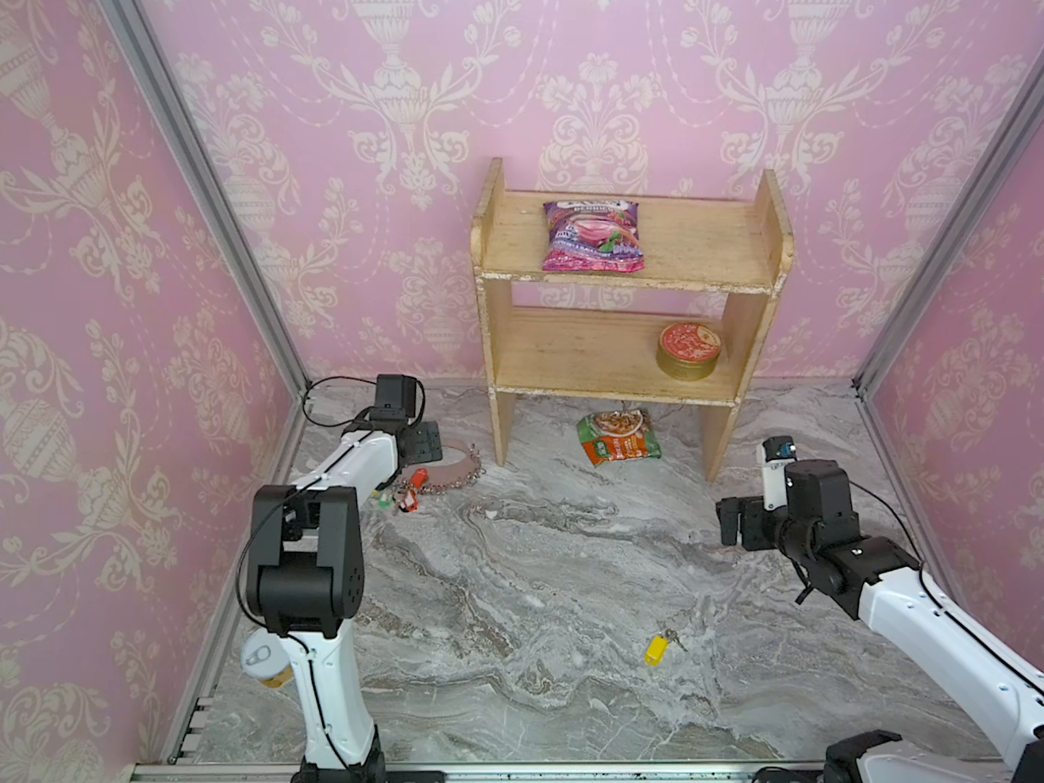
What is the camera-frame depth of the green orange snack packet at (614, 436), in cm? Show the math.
Opposite edges: (578, 440), (650, 432)
Actual size ~ 13.9 cm
Apparent size = sqrt((650 - 578)**2 + (440 - 432)**2) = 72 px
Focal length ~ 590 px
Depth = focal length * actual size / apparent size = 590 * 13.9 / 72 = 113.9 cm
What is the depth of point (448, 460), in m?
1.110
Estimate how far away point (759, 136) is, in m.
0.889
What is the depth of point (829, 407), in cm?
120.4
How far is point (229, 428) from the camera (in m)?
1.028
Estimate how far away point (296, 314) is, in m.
1.154
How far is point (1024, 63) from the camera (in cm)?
80.7
